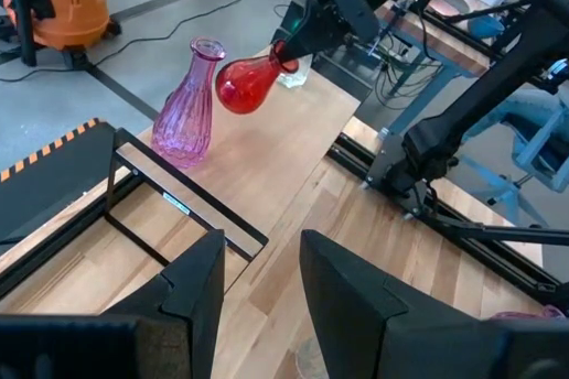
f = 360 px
For alignment with the pink vase at (182, 125), would you move the gripper left or right?
left
Quick one: fingertip distance to the red vase at (246, 77)?
approx. 0.35 m
the depth at the pink vase at (182, 125)?
approx. 0.39 m
